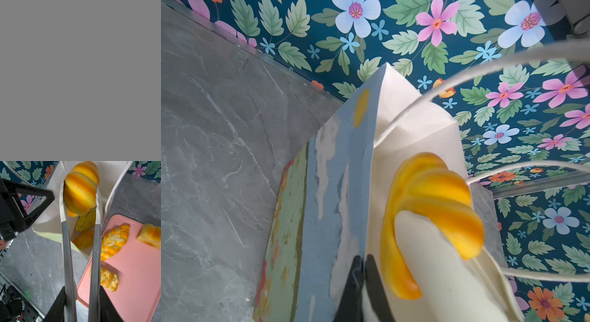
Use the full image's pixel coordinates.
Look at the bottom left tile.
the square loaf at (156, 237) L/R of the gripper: right
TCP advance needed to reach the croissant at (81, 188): 6.9 centimeters
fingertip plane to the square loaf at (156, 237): 20.3 centimeters
